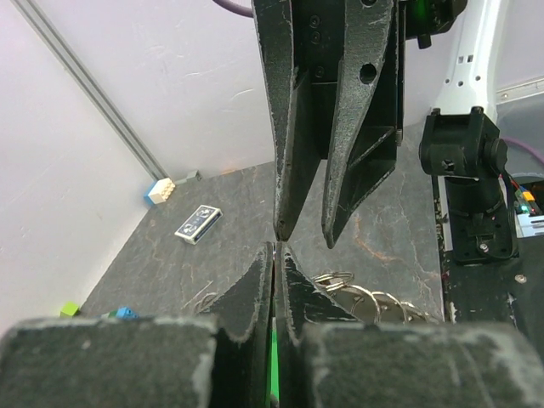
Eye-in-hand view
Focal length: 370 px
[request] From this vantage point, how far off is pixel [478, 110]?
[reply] Pixel [478, 110] is at a depth of 0.395 m.
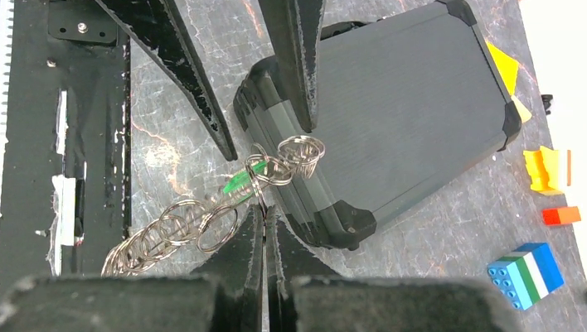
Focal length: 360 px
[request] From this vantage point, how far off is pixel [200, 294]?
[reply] Pixel [200, 294] is at a depth of 0.033 m.
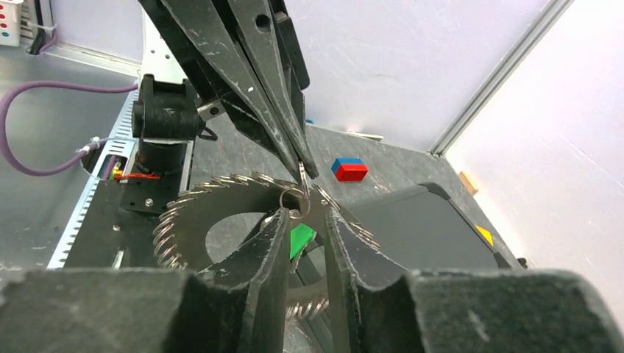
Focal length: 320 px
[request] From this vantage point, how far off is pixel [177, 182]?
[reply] Pixel [177, 182] is at a depth of 0.481 m.
